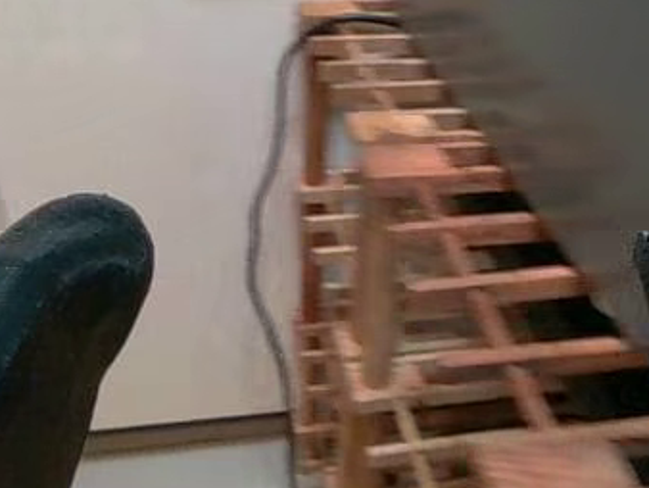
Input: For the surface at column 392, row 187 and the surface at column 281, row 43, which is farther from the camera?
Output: the surface at column 281, row 43
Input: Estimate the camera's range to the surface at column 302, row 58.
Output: 0.682 meters
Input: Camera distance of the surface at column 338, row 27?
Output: 0.625 meters
